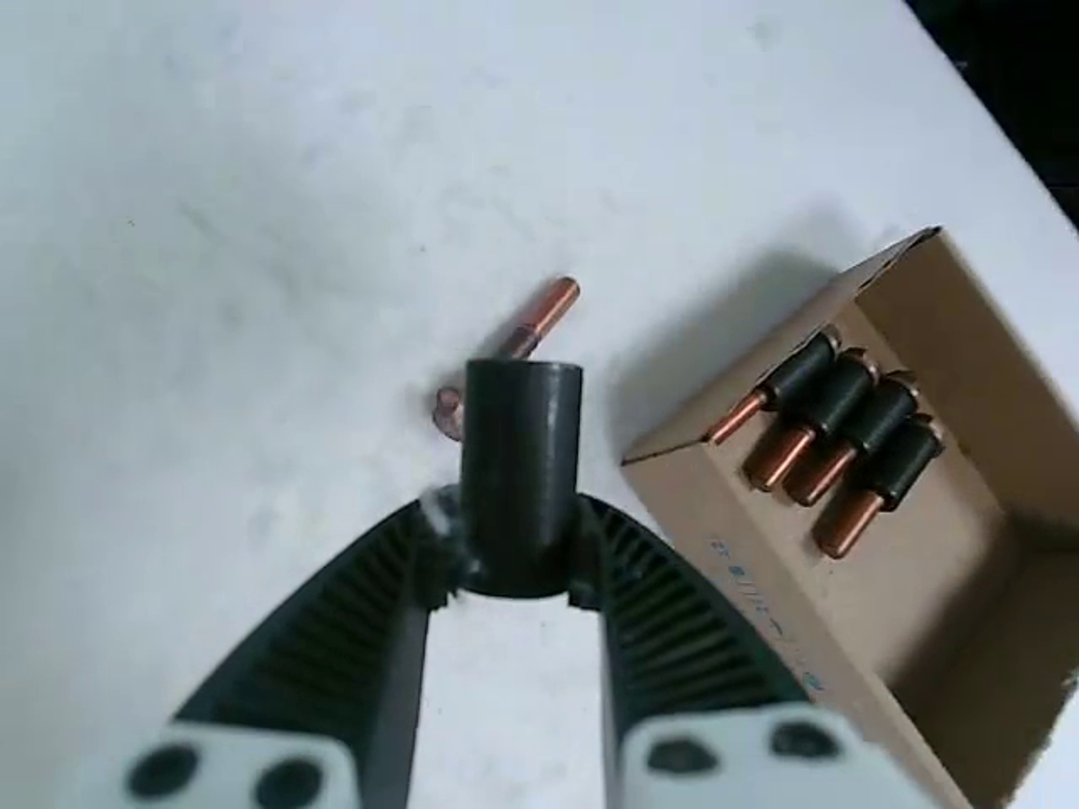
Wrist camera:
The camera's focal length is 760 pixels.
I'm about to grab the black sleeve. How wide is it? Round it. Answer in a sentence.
Side to side, the width of the black sleeve is about 2 cm.
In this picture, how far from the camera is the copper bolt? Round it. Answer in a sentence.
The distance between the lens and the copper bolt is 25 cm.
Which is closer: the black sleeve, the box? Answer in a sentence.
Of the black sleeve and the box, the one in front from the camera's view is the black sleeve.
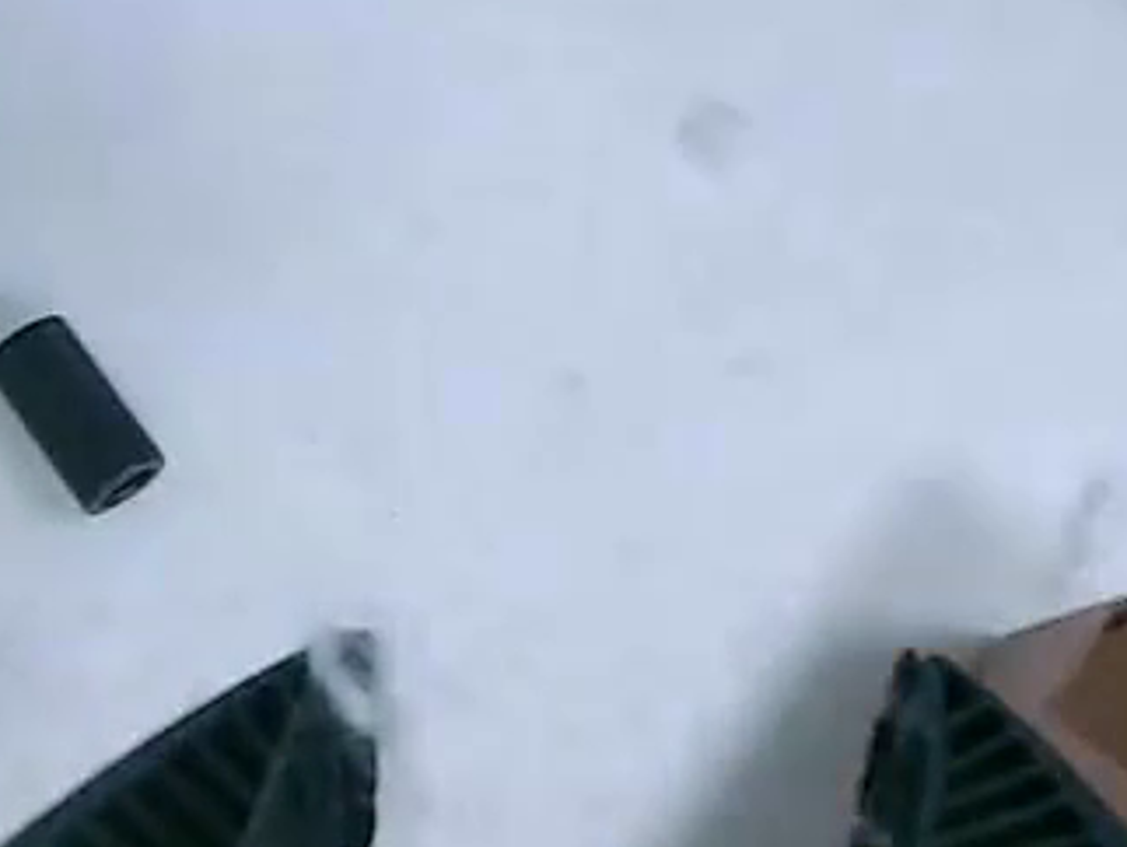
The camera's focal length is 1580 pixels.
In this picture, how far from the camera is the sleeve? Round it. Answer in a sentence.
The distance between the lens and the sleeve is 27 cm.
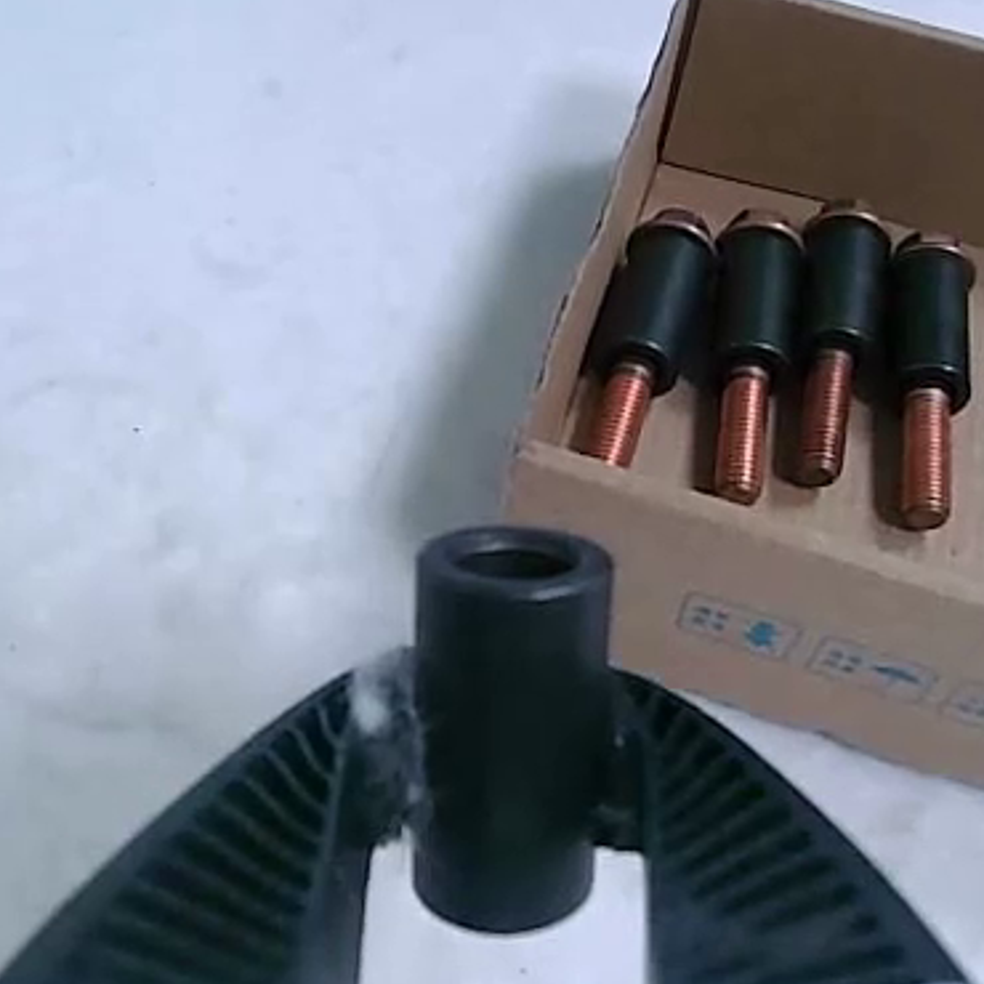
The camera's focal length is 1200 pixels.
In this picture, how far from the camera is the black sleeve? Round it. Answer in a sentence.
The distance between the lens and the black sleeve is 12 cm.
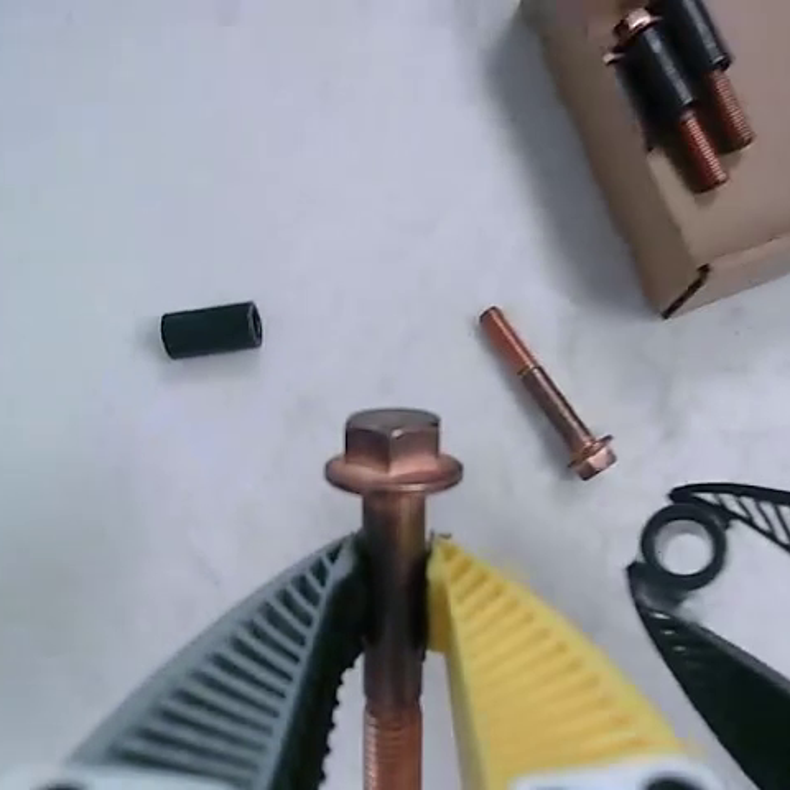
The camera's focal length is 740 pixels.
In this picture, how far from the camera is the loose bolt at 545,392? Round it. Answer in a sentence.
The distance between the lens and the loose bolt at 545,392 is 27 cm.
